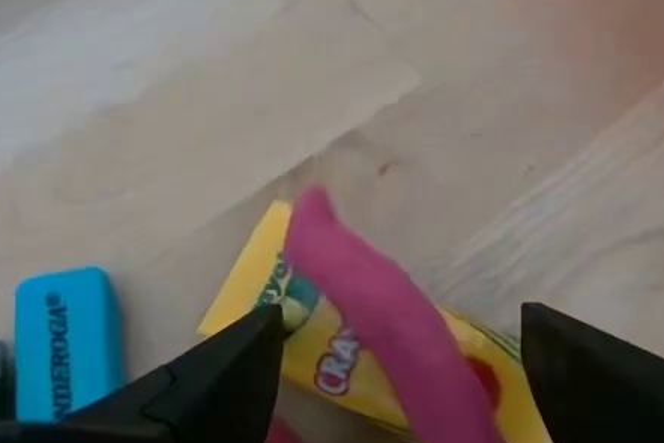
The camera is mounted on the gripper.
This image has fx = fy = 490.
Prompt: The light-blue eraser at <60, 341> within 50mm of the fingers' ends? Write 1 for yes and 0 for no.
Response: 0

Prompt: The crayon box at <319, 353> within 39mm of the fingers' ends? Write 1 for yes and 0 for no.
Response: 1

